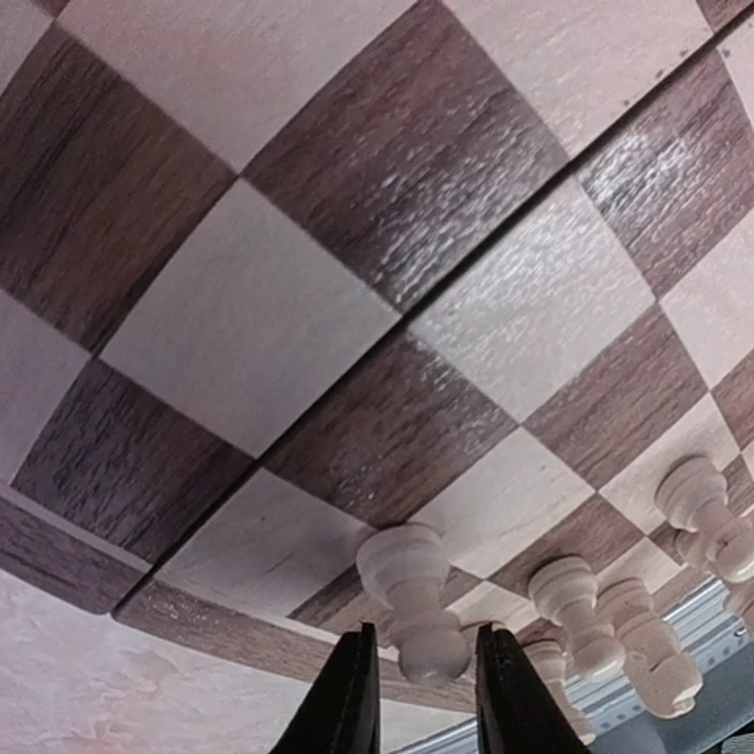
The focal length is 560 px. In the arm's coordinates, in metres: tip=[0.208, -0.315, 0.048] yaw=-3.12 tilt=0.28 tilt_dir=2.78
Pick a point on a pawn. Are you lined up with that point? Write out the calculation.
Pawn: at (402, 564)
Spot straight below the gripper: (404, 588)
Error right in the picture ≈ -0.002 m
Error up in the picture ≈ 0.019 m
Picture right, in the arm's axes = (cos(yaw), sin(yaw)) = (cos(-3.12), sin(-3.12)) = (-1.000, -0.022)
Picture up, in the arm's axes = (-sin(yaw), cos(yaw)) = (0.022, -1.000)
Move = error right × picture right + error up × picture up = -0.002 × (-1.000, -0.022) + 0.019 × (0.022, -1.000) = (0.002, -0.019) m
New position = tip + move = (0.208, -0.315) + (0.002, -0.019) = (0.210, -0.334) m
Distance to move = √(0.002² + (-0.019)²) = 0.019 m
Lined up (within 0.02 m)? 0.019 < 0.02, so yes
